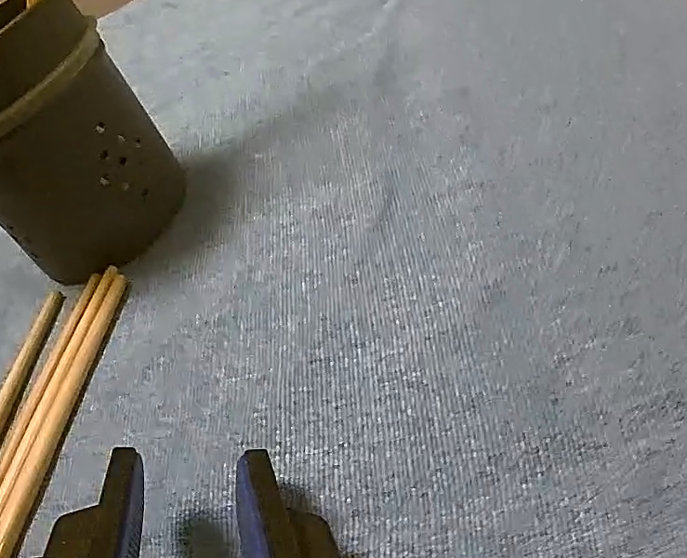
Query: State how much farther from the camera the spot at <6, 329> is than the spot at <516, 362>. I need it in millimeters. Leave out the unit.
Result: 70
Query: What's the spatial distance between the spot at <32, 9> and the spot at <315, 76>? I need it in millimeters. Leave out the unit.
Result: 137
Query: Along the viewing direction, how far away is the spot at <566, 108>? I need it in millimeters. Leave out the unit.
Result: 187
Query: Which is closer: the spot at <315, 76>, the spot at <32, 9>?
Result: spot at <32, 9>
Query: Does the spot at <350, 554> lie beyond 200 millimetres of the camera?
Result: No.
